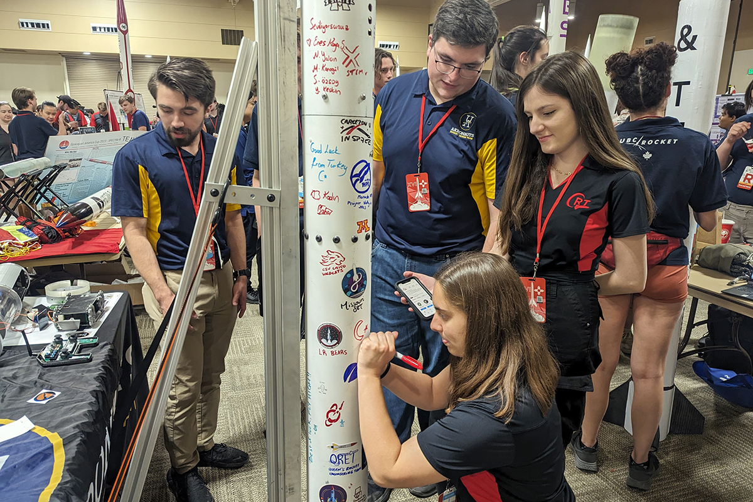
For the log: distance between the black sneaker at column 223, row 457 and the red lanyard at column 548, row 216?
a. 2.4 metres b. 1.6 metres
b
Report the depth value at the black sneaker at column 223, row 457.
a. 4.1 metres b. 2.3 metres
b
So how far is the spot at pixel column 567, row 343 from the woman in black and red polo at column 571, row 218?
a. 0.4 metres b. 0.2 metres c. 0.8 metres
a
What is the true 3D distance from the spot at pixel column 181, row 164 to the electronic component at column 67, row 350?
a. 0.7 metres b. 0.2 metres c. 0.3 metres d. 0.1 metres
a
